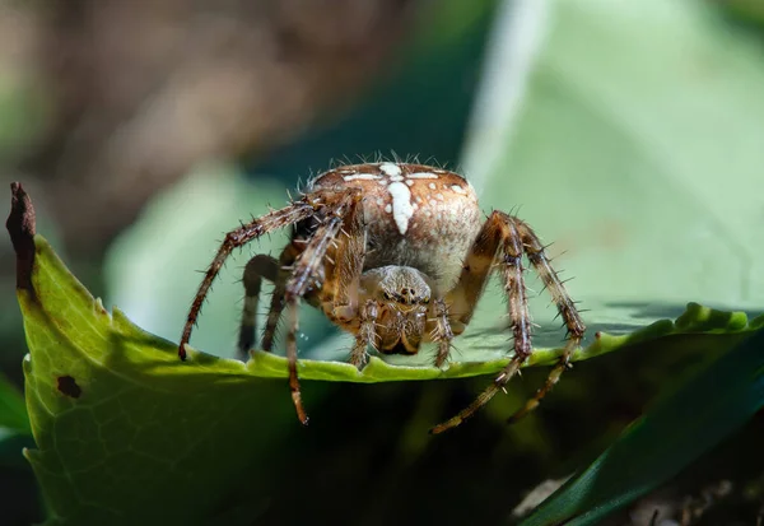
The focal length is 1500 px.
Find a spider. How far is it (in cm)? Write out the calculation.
Position in the image: (392, 269)
Edge pixels: (217, 254), (564, 288)
Apparent size = sqrt((564 - 217)^2 + (288 - 254)^2) = 349 px
Real size: about 2.0 cm
Depth = focal length * real size / apparent size = 1500 * 2.0 / 349 = 8.6 cm
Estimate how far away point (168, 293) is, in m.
0.110
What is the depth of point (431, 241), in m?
0.086
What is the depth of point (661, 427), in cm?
7.0
